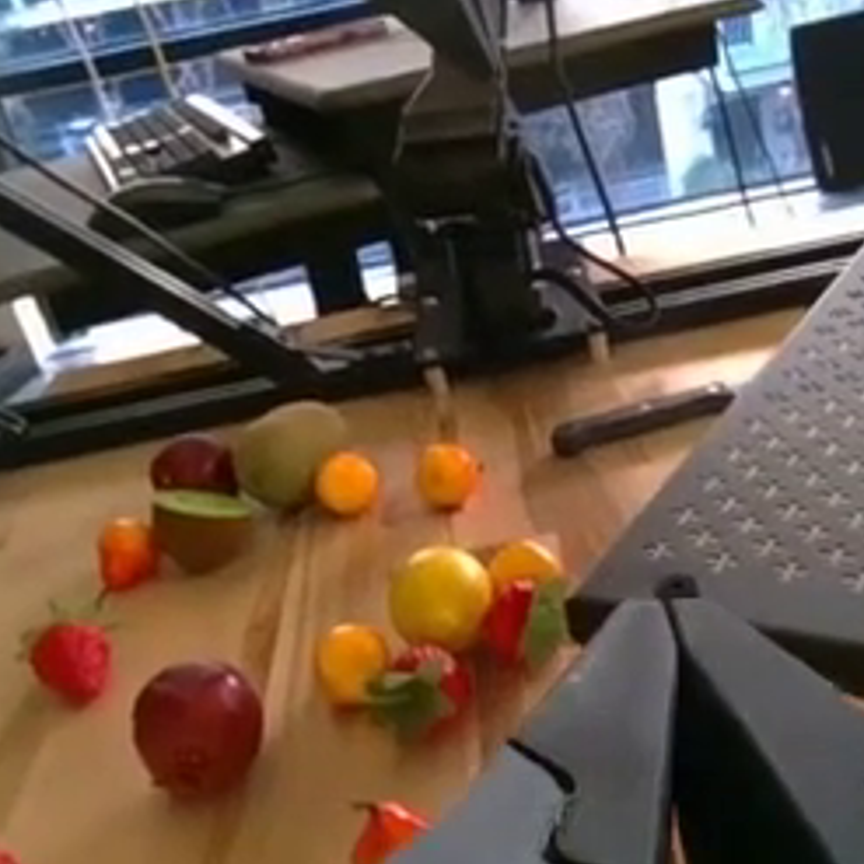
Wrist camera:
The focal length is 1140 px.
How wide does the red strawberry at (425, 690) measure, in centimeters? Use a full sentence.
A grasp on the red strawberry at (425, 690) requires a jaw opening of about 3.4 cm.
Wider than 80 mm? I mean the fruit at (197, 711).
nope
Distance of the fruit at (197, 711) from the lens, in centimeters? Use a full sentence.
The estimated depth of the fruit at (197, 711) from the camera is 40.7 cm.
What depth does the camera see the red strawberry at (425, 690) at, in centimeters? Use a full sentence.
From where the picture was taken, the red strawberry at (425, 690) is about 42.0 cm away.
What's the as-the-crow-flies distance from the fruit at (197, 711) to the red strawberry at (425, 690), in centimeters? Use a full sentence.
The estimated distance from the red strawberry at (425, 690) to the fruit at (197, 711) is 8.1 cm.
